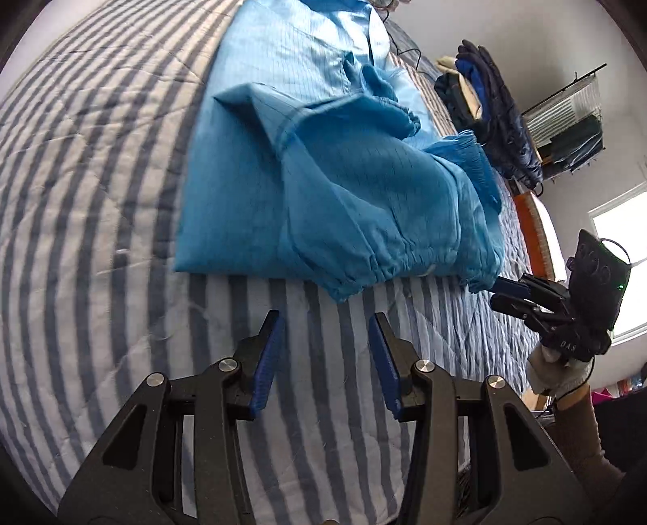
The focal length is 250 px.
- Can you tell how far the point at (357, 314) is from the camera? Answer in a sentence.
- That's 6.4 inches.
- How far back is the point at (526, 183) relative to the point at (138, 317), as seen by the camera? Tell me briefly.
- By about 15.0 inches.
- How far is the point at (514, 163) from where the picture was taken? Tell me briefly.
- Maybe 16.0 inches.
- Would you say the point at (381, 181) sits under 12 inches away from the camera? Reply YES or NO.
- YES
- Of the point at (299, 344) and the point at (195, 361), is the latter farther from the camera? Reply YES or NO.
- NO
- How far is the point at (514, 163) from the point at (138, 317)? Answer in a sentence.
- The distance is about 25.4 inches.
